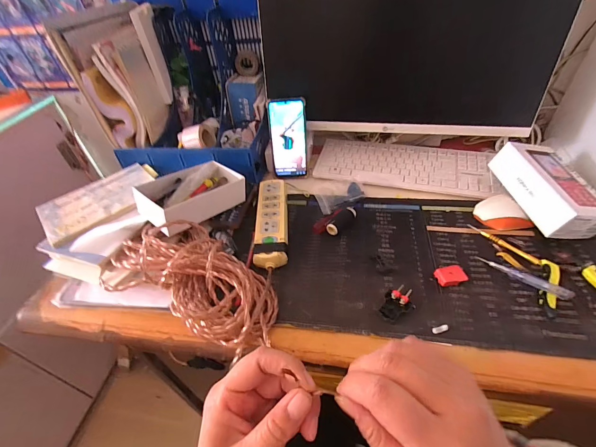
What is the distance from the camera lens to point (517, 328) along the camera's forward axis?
0.403 meters

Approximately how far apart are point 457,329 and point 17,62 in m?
1.224

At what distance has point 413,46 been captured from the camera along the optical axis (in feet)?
2.475

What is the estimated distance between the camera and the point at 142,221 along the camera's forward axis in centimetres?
52.1

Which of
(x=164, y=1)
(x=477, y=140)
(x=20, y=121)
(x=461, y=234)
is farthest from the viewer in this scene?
(x=20, y=121)

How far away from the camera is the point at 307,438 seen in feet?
0.657

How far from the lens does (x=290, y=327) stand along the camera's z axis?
42.7 cm

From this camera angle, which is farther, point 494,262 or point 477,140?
point 477,140

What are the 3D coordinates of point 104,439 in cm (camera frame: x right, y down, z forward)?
(-68.3, 76.0, 107.1)

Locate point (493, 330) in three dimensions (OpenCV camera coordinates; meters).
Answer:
(0.258, 0.141, 0.400)

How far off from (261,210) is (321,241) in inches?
4.96

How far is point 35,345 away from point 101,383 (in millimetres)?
304

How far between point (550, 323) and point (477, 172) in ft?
1.018

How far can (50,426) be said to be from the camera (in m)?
0.942

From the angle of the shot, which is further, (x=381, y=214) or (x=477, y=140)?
(x=477, y=140)

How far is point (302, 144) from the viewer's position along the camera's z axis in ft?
2.123

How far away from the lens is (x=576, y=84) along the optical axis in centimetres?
59.2

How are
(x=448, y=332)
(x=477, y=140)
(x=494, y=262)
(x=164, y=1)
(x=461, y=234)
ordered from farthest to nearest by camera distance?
(x=477, y=140)
(x=164, y=1)
(x=461, y=234)
(x=494, y=262)
(x=448, y=332)

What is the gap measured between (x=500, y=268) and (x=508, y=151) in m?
0.215

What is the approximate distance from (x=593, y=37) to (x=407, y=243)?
1.708ft

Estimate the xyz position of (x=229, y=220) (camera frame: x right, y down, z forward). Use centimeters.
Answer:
(-12.7, -0.5, 56.5)

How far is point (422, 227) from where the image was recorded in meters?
0.540

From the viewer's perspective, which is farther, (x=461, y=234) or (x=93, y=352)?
(x=93, y=352)
